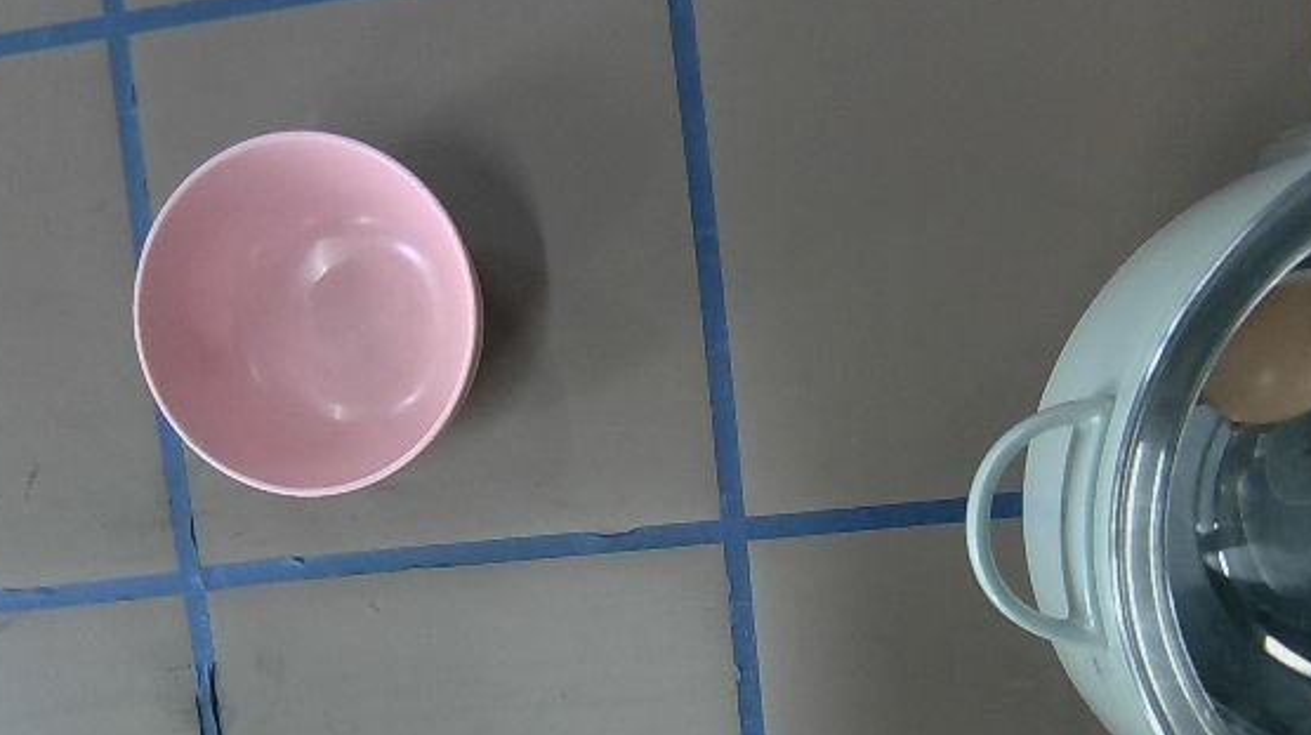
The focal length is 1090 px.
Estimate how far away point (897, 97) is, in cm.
42.4
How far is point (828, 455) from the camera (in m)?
0.439
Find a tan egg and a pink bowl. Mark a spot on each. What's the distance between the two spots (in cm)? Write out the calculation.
Tan egg: at (1281, 366), depth ≈ 34.7 cm
Pink bowl: at (307, 283), depth ≈ 45.2 cm
Gap in the image plane ≈ 35.1 cm
Depth gap = 45.2 - 34.7 = 10.5 cm
Total distance = √(gap in the image plane² + depth gap²) = √(35.1² + 10.5²) = 36.6 cm
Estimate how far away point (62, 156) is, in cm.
46.8
